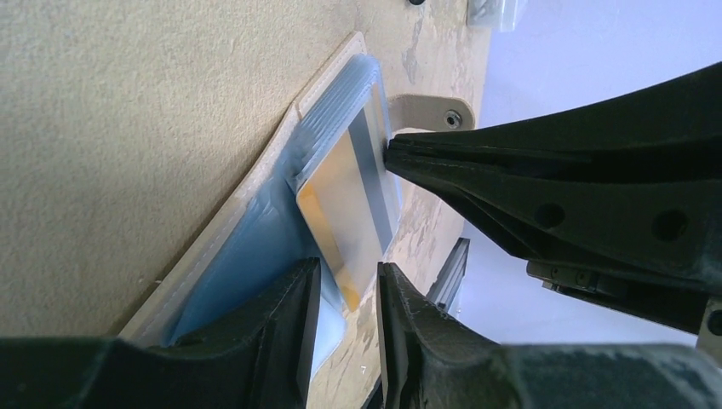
> which one closer to camera, the spot at (310, 305) or the light-blue inner panel located at (243, 251)?
the light-blue inner panel located at (243, 251)
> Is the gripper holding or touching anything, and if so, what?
The black gripper on the right appears to be touching the striped part of the light-blue item, while the fingers at the bottom are open around its lower end.
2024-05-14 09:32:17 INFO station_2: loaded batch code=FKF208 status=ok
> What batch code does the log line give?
The batch code in the log is FKF208.
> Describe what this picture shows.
A close-up of black gripper fingers around an open light-blue, wallet-like item with a striped section, lying on a beige surface.
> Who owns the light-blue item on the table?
Can't tell from the photo.
> So how far away from us is the spot at (205, 83) in this picture?
96 millimeters
> I need to know: is the yellow-orange credit card located at (345, 204) nearer the camera than the spot at (700, 165) is? (Y/N)
N
> Where along the depth axis is the spot at (315, 229), counting from the camera?
133 millimeters
